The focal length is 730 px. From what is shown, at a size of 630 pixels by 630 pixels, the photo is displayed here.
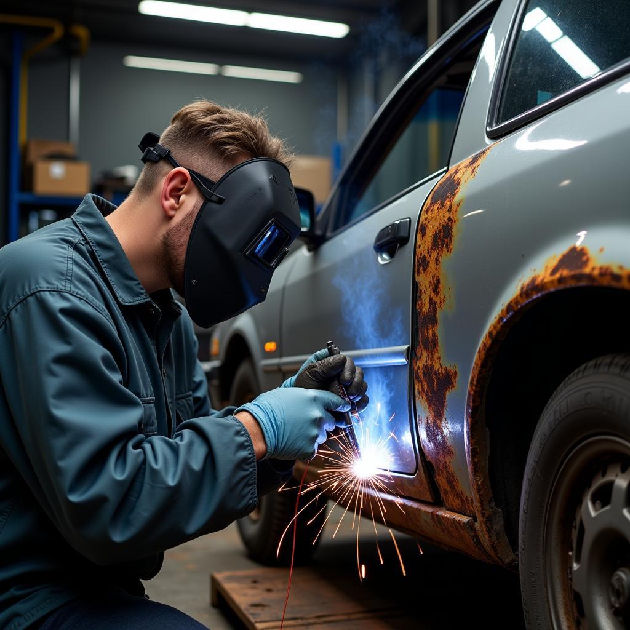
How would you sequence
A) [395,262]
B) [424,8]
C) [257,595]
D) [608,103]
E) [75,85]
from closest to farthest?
[608,103]
[395,262]
[257,595]
[424,8]
[75,85]

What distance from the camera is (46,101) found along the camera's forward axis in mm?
9875

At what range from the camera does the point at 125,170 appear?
896 centimetres

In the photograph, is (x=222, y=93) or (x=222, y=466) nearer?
(x=222, y=466)

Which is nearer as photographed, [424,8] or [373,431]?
[373,431]

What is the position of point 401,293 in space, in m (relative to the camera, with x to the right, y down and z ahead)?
(0.24, -0.06, 1.98)

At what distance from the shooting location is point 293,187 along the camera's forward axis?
1997 millimetres

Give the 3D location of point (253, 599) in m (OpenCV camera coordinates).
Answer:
(-0.23, 1.05, 2.67)

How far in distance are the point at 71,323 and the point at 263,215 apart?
0.58 metres

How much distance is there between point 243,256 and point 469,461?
0.72m

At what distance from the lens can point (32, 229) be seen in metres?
9.01

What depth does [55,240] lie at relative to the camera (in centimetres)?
158

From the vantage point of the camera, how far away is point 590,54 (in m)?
1.56

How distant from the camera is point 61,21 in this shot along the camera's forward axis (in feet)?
31.1

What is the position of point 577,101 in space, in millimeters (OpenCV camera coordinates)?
(517, -420, 1433)

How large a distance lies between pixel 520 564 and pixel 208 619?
5.91 ft

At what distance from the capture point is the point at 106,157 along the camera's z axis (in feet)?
33.4

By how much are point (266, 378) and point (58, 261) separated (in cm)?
181

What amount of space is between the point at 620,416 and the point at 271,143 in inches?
44.6

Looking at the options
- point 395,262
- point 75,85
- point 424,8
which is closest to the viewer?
point 395,262

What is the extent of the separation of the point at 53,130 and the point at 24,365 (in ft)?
30.9

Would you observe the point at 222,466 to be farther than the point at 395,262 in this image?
No

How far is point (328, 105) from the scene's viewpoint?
11023mm
